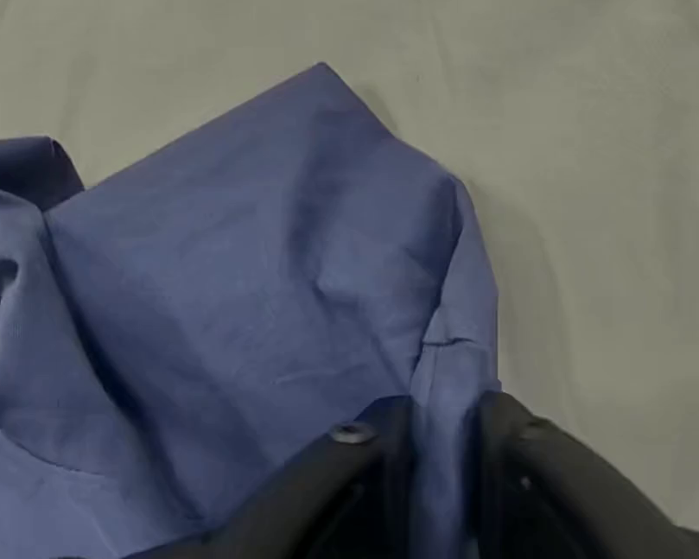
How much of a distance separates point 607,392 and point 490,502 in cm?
5.0

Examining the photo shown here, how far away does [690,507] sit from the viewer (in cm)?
9.6

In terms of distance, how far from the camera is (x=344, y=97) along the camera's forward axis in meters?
0.141

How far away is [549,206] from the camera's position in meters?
0.124

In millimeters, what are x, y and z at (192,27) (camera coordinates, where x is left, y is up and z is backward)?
(69, 99, -179)

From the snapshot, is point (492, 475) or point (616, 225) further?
point (616, 225)

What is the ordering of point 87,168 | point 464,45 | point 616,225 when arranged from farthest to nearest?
point 87,168
point 464,45
point 616,225

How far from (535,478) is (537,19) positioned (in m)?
0.142

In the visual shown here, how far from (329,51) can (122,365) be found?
0.406ft

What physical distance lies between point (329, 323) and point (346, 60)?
0.088 meters

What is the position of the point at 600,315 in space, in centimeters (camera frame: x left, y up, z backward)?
(-6.3, -1.1, -11.4)

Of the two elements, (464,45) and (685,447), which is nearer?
(685,447)

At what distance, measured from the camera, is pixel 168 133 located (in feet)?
0.540

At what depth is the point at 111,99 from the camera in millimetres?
178

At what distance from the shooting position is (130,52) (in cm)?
18.5

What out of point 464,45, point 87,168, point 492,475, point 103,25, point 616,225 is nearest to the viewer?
point 492,475

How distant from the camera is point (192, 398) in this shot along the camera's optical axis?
141 millimetres

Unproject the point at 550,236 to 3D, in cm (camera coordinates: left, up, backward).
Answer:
(-5.3, 1.1, -12.2)

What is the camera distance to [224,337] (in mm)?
137

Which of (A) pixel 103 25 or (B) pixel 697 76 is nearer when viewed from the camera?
(B) pixel 697 76

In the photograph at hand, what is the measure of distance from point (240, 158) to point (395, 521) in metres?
0.105

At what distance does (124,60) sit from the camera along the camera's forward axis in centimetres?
18.4

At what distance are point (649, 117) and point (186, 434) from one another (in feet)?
0.552
